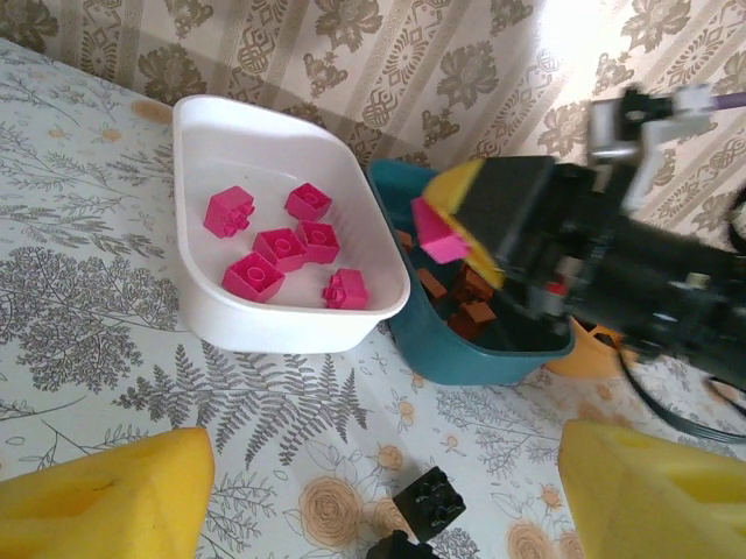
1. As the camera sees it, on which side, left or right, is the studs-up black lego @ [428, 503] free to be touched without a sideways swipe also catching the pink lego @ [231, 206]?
right
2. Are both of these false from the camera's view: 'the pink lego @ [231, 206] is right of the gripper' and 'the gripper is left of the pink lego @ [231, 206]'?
yes
